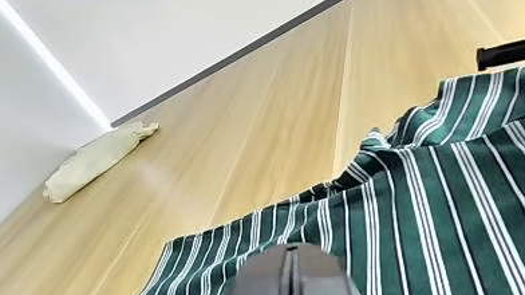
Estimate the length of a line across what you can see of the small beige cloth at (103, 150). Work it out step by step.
Physical size ≈ 20.7 cm
Edges: (43, 195), (142, 123)
Size in the image = √((142 − 43)² + (195 − 123)²) = 122 px
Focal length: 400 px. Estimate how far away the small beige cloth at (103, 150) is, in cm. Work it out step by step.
Depth = focal length × physical size / size in the image = 400 × 20.7 / 122 = 67.9 cm
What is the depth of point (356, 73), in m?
0.479
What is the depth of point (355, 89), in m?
0.450
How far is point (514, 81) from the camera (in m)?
0.300
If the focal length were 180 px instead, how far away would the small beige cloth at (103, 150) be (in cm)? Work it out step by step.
Depth = focal length × physical size / size in the image = 180 × 20.7 / 122 = 30.5 cm
